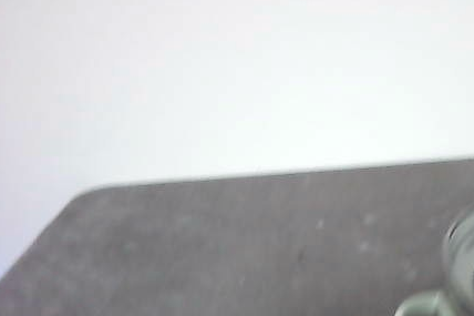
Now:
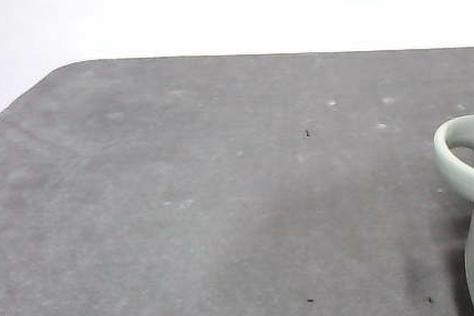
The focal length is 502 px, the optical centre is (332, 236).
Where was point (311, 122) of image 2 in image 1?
[303, 246]
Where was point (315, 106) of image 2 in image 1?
[306, 229]
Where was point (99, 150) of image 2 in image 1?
[120, 282]
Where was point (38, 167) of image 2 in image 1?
[68, 303]
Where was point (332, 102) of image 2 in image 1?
[321, 224]
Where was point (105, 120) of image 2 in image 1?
[124, 250]
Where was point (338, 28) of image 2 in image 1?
[324, 150]
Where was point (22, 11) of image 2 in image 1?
[46, 148]
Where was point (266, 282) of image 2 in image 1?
out of view
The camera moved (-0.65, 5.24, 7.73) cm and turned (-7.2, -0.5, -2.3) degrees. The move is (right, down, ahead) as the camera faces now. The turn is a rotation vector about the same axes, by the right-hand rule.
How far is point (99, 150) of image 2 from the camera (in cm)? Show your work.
Same point in image 1: (120, 282)
Lens distortion: small
Without the rotation = (120, 282) rotated by (7.2, 0.5, 2.3) degrees = (125, 210)
Disparity in y = 210 − 150 = 60 px
Pixels from centre = 210 − 236 = -26 px
Depth = (focal length × move down − pixels from centre × move ahead) ÷ disparity = (502 × 5.24 − (-26) × 7.73) ÷ 60 = (2630.48 − (-200.98)) ÷ 60 = 2831.46 ÷ 60 = 47.2 cm
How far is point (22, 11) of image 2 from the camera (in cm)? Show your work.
Same point in image 1: (46, 148)
Lens distortion: small
Without the rotation = (46, 148) rotated by (7.2, 0.5, 2.3) degrees = (48, 70)
Disparity in y = 70 − 11 = 59 px
Pixels from centre = 70 − 236 = -166 px
Depth = (focal length × move down − pixels from centre × move ahead) ÷ disparity = (502 × 5.24 − (-166) × 7.73) ÷ 59 = (2630.48 − (-1283.18)) ÷ 59 = 3913.66 ÷ 59 = 66.3 cm
